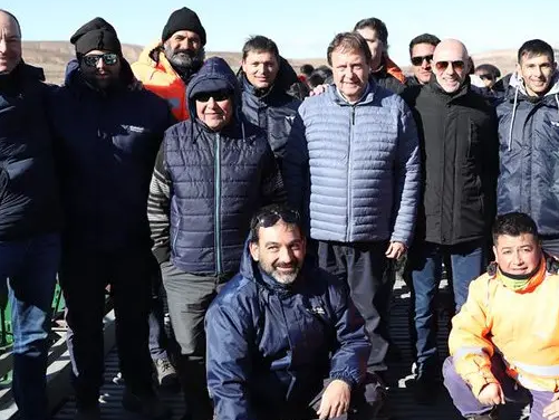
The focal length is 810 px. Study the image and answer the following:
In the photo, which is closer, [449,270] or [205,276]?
[205,276]

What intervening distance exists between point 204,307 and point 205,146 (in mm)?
772

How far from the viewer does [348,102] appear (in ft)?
13.6

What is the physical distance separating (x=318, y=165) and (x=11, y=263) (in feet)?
5.02

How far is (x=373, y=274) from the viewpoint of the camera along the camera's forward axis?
4206 mm

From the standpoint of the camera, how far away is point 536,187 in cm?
430

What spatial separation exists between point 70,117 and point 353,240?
58.5 inches

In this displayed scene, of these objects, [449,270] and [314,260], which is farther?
[449,270]

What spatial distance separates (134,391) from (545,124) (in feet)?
8.62

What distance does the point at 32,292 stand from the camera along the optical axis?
12.4ft

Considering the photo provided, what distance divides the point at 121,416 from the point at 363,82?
7.27ft

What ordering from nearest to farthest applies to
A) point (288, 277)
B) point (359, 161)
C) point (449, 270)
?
point (288, 277) → point (359, 161) → point (449, 270)

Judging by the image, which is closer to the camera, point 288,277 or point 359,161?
point 288,277

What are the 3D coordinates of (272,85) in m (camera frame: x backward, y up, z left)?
(-4.41, 0.67, 0.03)

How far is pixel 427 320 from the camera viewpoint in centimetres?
450

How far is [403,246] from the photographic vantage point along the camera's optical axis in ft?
13.7

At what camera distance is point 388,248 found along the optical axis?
4.21 meters

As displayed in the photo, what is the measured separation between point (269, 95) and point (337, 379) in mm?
1712

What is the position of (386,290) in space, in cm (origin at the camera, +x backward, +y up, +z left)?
(-434, -43, -58)

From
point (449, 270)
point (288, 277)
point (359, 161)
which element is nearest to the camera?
point (288, 277)

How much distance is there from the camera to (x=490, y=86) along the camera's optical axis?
22.7ft

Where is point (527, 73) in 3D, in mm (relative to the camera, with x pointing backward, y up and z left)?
(-4288, 738, -1335)

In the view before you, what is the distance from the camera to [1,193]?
3.54 m
